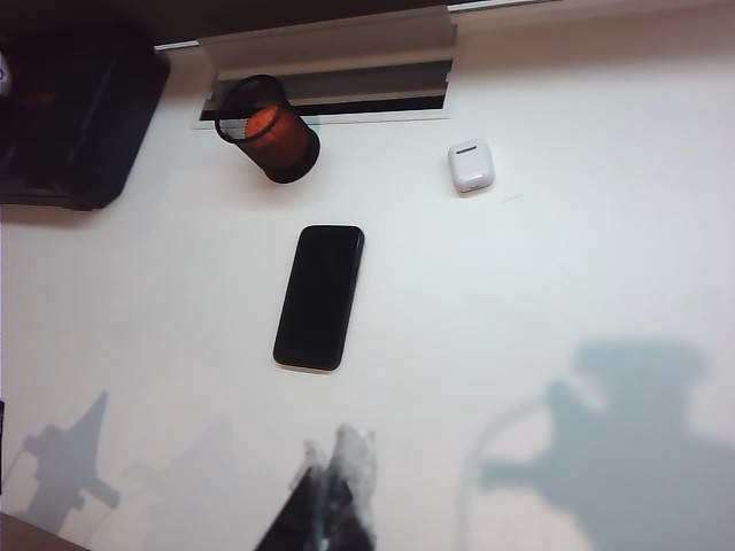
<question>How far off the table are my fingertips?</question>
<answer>about 40.1 cm</answer>
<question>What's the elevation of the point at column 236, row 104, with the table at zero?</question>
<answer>about 7.3 cm</answer>
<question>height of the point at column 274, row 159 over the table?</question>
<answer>about 4.3 cm</answer>
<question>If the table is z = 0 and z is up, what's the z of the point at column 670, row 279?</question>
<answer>about 0.0 cm</answer>
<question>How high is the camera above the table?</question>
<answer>about 49.3 cm</answer>
